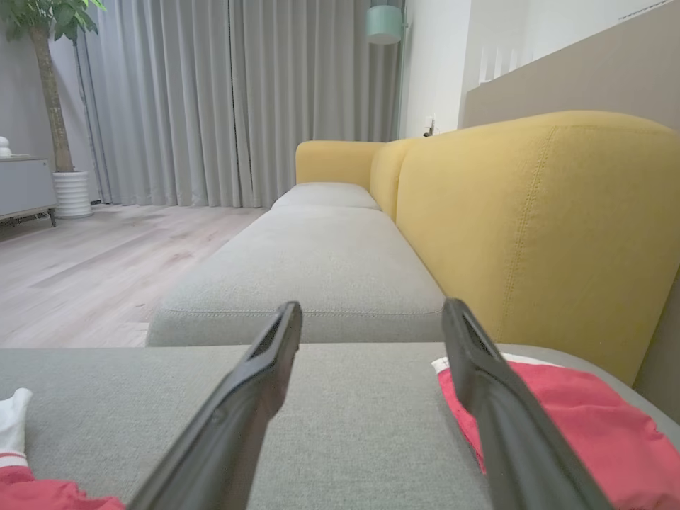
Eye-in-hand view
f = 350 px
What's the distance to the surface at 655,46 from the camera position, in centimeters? About 60.3 cm.
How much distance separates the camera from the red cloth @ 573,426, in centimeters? About 23.5 cm.
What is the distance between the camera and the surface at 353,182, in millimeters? About 2823 mm.
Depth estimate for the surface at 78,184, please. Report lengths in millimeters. About 2961 mm.
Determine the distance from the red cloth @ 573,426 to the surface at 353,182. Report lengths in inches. About 105.6 in.
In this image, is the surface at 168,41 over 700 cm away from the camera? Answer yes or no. No.
